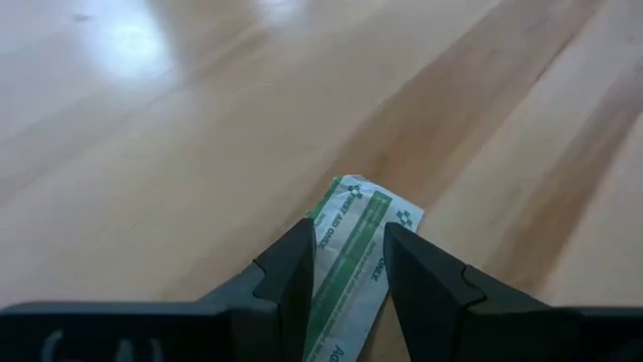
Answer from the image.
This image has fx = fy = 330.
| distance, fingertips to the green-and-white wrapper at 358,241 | 0.3cm |
